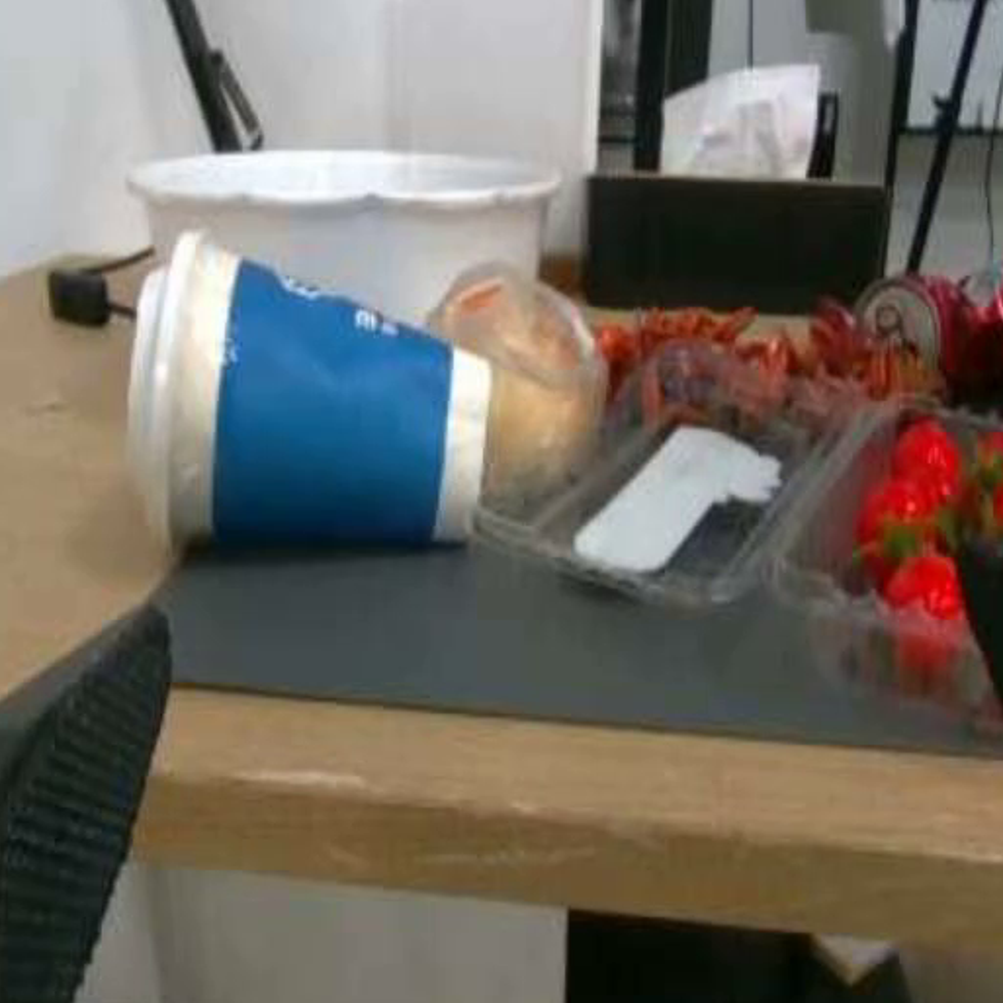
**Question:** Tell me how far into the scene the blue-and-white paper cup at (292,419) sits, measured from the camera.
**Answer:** Approximately 31.4 cm.

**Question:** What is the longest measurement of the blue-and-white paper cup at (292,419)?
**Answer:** Approximately 11.9 cm.

